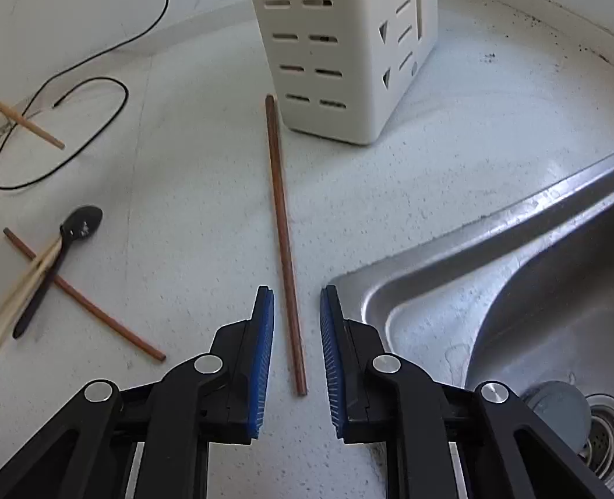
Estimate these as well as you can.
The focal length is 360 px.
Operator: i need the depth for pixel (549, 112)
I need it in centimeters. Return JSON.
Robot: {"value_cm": 24.1}
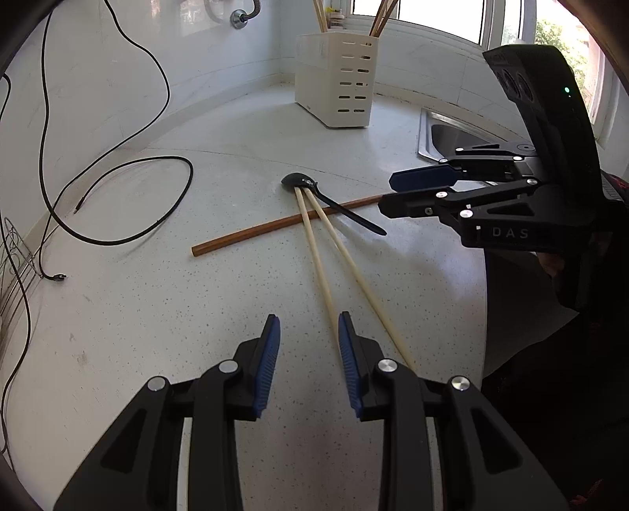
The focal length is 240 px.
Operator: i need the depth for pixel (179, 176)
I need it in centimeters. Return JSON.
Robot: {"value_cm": 26.6}
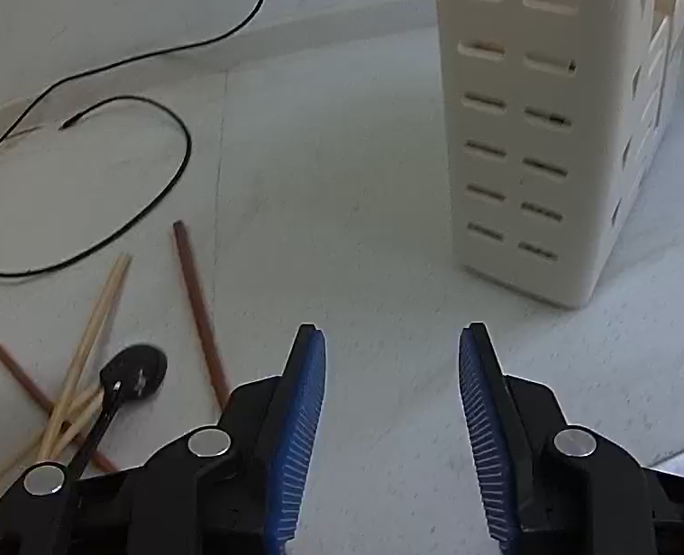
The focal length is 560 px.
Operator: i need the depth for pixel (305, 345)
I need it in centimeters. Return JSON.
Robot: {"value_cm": 11.4}
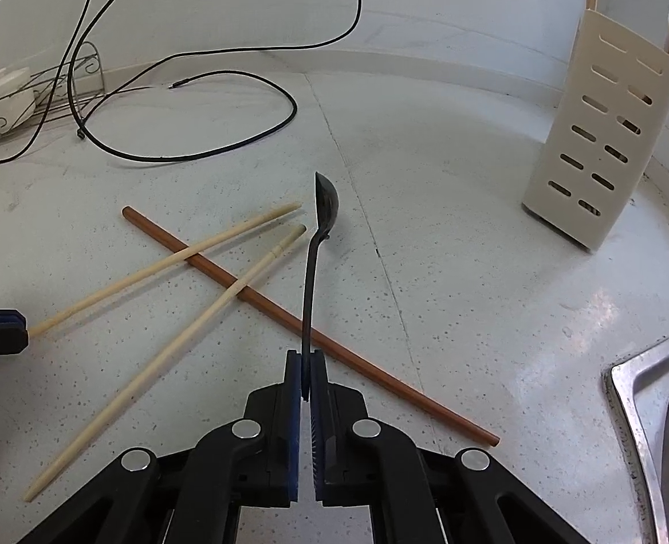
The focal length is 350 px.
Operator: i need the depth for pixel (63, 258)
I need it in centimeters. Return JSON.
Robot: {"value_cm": 17.6}
